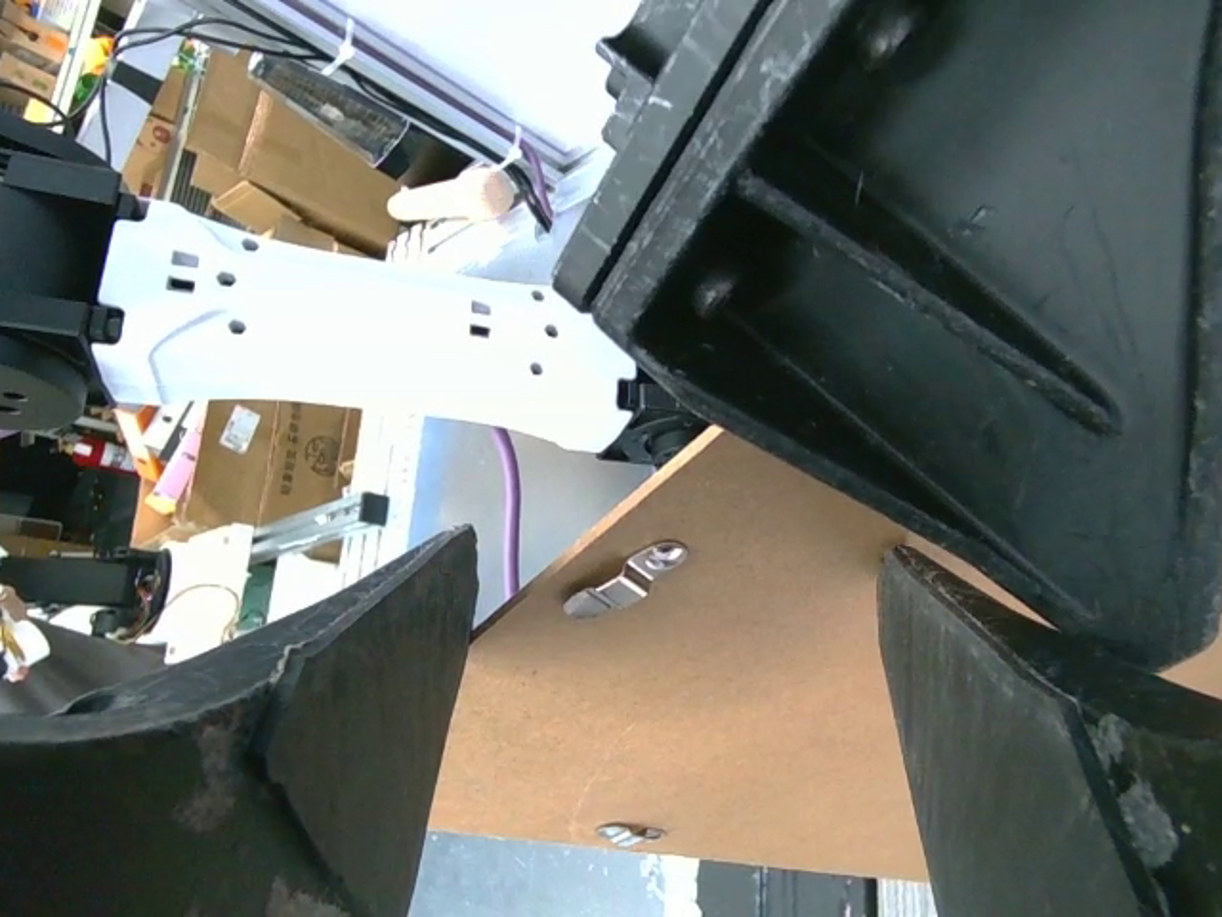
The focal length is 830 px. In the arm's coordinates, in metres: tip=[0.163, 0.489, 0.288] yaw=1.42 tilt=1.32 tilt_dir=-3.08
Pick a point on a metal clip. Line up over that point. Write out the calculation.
Metal clip: pixel (611, 597)
Spot straight below the gripper: (675, 554)
Gap right in the picture ≈ -0.007 m
Gap up in the picture ≈ -0.008 m
Picture right, in the arm's axes = (cos(yaw), sin(yaw)) = (cos(1.42), sin(1.42)) = (0.150, 0.989)
Picture up, in the arm's axes = (-sin(yaw), cos(yaw)) = (-0.989, 0.150)
Move = gap right × picture right + gap up × picture up = -0.007 × (0.150, 0.989) + (-0.008) × (-0.989, 0.150) = (0.007, -0.008) m
Target = tip + move = (0.163, 0.489) + (0.007, -0.008) = (0.170, 0.481) m
Distance to move = √(0.007² + (-0.008)²) = 0.011 m
Lined up before the move (within 0.02 m)? 0.011 < 0.02, so yes
